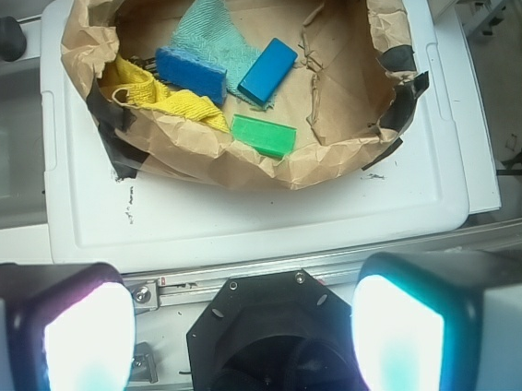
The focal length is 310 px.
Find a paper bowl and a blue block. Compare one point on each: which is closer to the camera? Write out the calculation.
Paper bowl: at (229, 165), depth ~ 18.8 cm
Blue block: at (268, 69), depth ~ 28.5 cm
Compare the depths: 18.8 < 28.5
Closer to the camera: paper bowl
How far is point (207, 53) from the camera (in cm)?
28.8
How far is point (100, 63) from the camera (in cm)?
19.6
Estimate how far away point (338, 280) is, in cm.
28.1
